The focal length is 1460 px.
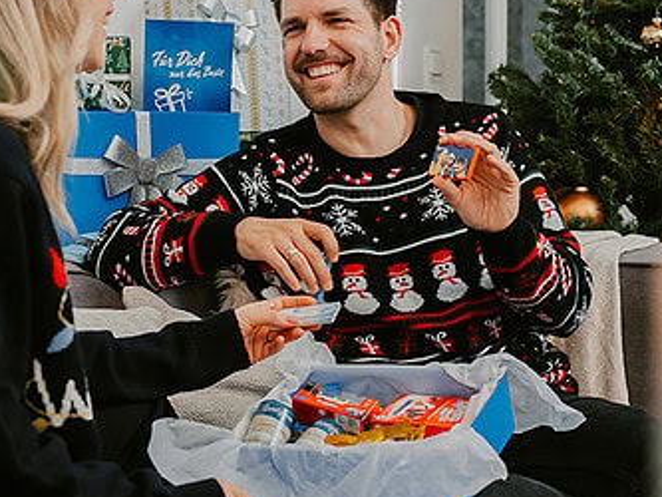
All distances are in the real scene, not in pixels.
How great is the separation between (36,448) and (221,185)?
116cm

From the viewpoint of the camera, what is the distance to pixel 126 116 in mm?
2371

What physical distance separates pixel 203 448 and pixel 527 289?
1.98 feet

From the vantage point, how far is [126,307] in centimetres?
207

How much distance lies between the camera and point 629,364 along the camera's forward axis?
95.5 inches

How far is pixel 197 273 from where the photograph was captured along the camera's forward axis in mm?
2071

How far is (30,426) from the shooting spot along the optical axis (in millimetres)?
1090

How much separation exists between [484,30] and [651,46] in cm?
85

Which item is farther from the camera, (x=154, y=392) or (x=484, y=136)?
(x=484, y=136)

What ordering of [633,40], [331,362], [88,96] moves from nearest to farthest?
[331,362] < [88,96] < [633,40]

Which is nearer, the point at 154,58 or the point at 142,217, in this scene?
the point at 142,217

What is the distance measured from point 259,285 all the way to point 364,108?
0.32 metres

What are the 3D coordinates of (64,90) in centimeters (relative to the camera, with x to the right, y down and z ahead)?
(-22, -13, 121)

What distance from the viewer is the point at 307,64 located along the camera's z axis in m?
2.24

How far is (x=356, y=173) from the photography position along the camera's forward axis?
2.21 meters

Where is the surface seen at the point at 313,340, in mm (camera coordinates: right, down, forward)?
(-25, 129, 2054)

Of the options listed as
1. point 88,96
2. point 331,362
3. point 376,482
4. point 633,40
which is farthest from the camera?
point 633,40

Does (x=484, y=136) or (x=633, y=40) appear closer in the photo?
(x=484, y=136)

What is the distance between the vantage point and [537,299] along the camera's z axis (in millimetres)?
2072

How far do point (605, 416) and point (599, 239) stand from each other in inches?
24.5

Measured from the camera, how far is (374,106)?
2.25m

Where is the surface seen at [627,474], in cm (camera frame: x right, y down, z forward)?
(40, 30, 198)

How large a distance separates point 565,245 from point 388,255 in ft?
0.89
